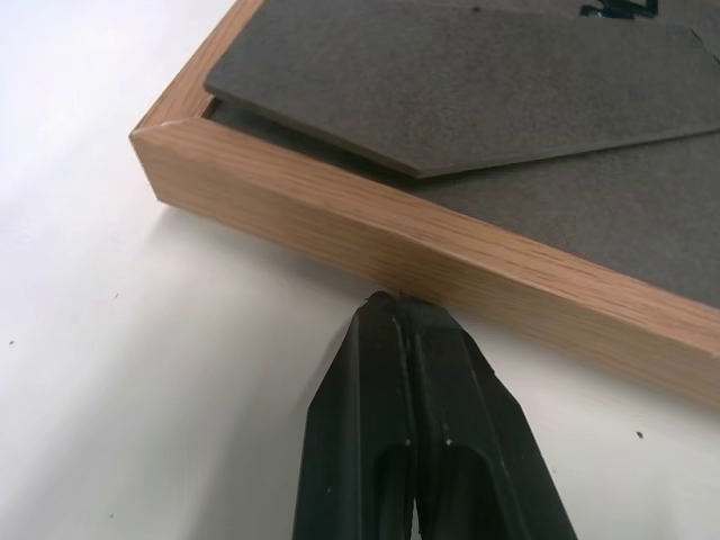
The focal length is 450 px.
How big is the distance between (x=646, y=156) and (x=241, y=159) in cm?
9.2

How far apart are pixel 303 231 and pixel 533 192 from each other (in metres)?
0.047

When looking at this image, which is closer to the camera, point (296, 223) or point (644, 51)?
point (296, 223)

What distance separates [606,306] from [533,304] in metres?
0.012

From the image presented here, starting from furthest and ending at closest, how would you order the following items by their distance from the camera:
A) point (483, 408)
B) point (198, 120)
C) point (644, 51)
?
point (644, 51)
point (198, 120)
point (483, 408)

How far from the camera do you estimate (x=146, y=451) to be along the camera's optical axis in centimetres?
9.0

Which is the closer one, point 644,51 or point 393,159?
point 393,159

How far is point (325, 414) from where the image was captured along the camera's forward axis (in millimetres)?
62

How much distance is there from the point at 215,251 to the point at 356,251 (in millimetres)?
42

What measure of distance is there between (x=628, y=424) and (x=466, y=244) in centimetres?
6.3

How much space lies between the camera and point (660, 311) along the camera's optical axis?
0.080 meters

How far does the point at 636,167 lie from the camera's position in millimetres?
101

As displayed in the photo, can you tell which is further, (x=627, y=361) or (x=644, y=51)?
(x=644, y=51)

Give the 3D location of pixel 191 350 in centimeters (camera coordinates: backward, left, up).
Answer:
(-9.9, 3.8, -1.8)

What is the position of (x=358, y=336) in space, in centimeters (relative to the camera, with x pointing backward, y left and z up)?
(-7.3, 0.0, -1.1)

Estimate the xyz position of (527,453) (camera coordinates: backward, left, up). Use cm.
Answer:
(-5.9, -2.2, -2.4)

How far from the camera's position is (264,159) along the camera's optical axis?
82 millimetres

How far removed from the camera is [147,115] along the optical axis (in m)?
0.085

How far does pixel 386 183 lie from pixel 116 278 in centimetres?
7.0

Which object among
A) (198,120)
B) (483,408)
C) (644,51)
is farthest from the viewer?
(644,51)

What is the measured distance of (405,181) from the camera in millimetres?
86

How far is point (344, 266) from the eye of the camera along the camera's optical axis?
0.091 metres

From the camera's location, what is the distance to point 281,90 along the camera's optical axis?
0.279 ft
